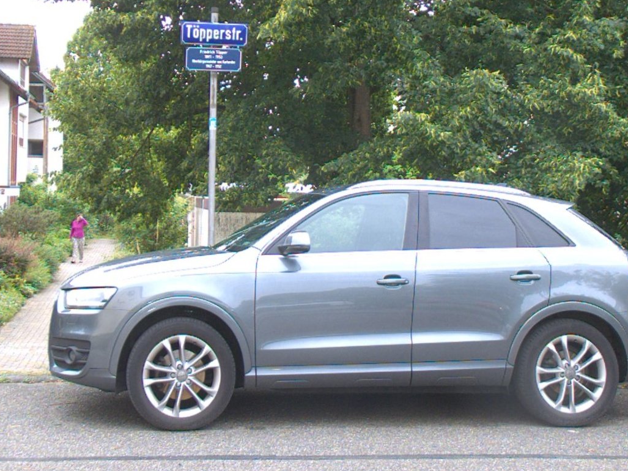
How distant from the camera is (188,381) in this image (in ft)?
20.5

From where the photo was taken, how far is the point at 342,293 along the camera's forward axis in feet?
21.0

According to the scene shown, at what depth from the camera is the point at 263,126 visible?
1206 centimetres

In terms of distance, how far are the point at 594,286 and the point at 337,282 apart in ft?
5.72

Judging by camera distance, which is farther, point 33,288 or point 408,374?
point 33,288

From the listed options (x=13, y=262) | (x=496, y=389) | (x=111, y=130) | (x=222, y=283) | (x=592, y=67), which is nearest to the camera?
(x=222, y=283)

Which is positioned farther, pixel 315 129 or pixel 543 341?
pixel 315 129

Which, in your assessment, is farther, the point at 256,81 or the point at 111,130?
the point at 111,130

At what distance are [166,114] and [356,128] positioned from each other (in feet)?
10.6

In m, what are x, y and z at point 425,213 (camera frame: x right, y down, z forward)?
(0.75, -0.15, 6.68)

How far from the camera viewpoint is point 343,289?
6385 mm

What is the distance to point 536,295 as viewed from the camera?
6597mm

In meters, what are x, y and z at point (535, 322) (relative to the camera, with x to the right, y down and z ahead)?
(1.46, 0.54, 6.58)

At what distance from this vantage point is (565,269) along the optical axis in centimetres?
670

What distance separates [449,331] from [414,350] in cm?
26

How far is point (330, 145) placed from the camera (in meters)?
12.6

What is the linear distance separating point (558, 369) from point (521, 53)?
526cm

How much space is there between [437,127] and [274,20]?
2.15m

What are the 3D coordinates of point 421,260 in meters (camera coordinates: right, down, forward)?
(0.70, 0.16, 6.49)

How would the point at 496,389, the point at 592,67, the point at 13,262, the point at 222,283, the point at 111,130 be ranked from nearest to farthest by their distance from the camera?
the point at 222,283
the point at 496,389
the point at 592,67
the point at 111,130
the point at 13,262

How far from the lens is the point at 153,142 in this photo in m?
15.0

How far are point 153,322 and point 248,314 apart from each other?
69cm

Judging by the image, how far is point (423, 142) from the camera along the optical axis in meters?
9.41
